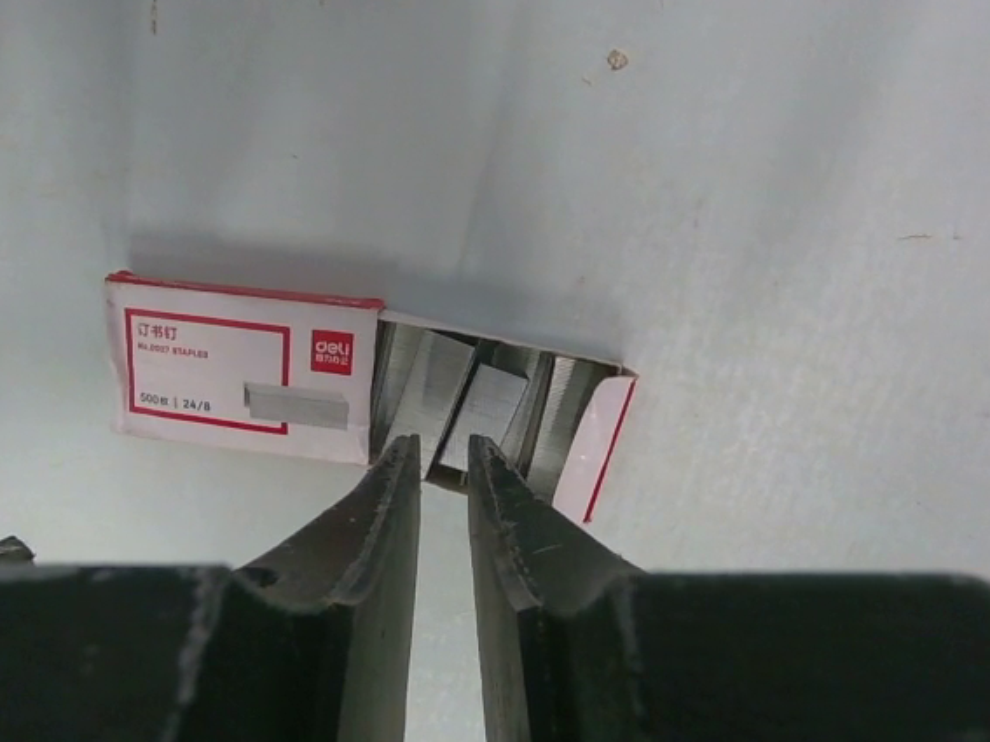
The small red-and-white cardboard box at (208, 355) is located 6.2 cm from the end effector's fingertips.
